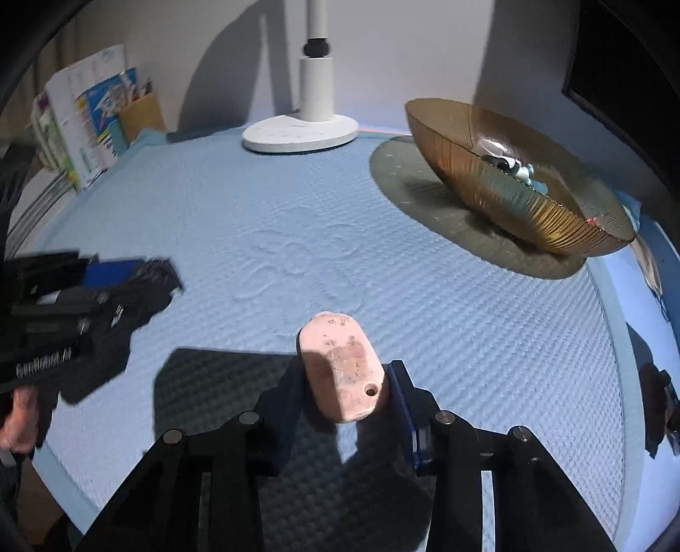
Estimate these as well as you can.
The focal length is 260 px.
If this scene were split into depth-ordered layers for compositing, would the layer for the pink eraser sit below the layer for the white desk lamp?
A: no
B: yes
A: no
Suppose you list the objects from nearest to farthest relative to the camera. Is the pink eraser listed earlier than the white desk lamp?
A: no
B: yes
B: yes
